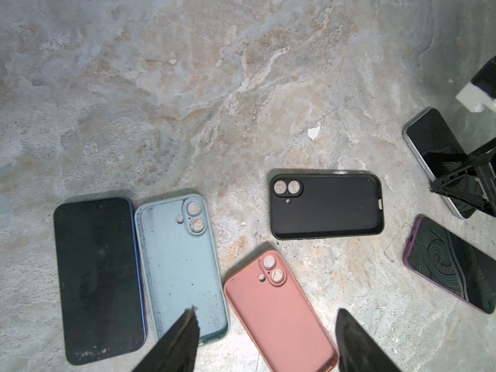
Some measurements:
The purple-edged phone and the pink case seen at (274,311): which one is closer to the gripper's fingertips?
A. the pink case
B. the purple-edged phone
A
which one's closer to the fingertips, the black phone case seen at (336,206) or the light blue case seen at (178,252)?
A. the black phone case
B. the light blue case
B
